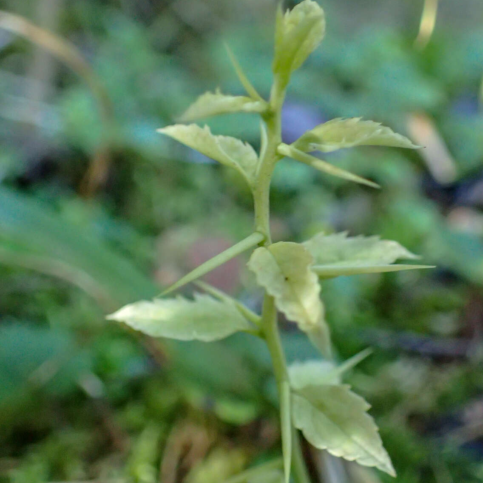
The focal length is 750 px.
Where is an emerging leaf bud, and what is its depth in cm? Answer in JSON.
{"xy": [296, 36], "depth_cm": 10.8}
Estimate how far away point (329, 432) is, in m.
0.12
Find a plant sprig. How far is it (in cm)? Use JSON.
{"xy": [286, 296], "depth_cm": 11.2}
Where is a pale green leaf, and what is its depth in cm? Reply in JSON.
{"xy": [185, 318], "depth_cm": 12.5}
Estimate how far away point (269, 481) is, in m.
0.14
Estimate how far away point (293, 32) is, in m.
0.11
